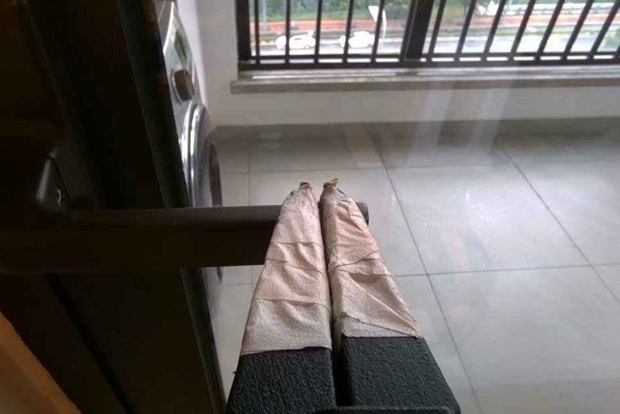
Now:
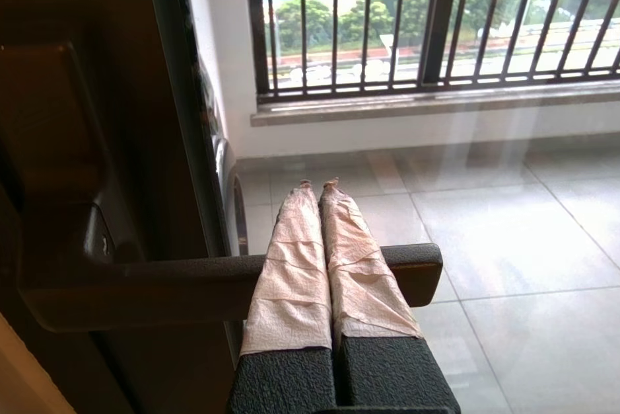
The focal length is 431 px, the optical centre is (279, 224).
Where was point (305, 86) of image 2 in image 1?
[288, 54]
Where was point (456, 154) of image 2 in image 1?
[429, 131]
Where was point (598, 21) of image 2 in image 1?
[582, 5]
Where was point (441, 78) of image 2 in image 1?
[424, 54]
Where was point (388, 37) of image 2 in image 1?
[375, 9]
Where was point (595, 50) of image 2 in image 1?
[575, 34]
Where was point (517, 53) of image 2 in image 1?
[501, 33]
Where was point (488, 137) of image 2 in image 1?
[460, 116]
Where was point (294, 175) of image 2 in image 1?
[269, 145]
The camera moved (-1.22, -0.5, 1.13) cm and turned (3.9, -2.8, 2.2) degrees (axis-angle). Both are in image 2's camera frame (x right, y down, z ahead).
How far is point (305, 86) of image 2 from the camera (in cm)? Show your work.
In image 1: (288, 54)
Lens distortion: small
With the camera's turn undone = (288, 54) rotated by (-3.9, 2.8, -2.2) degrees = (303, 86)
Disparity in x = 303 - 305 = -2 px, too small to triangulate
Estimated depth ≈ 199.4 cm
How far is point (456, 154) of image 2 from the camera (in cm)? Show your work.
In image 1: (429, 131)
Lens distortion: small
With the camera's turn undone = (429, 131) rotated by (-3.9, 2.8, -2.2) degrees = (448, 154)
Disparity in x = 448 - 456 = -8 px, too small to triangulate
Estimated depth ≈ 201.4 cm
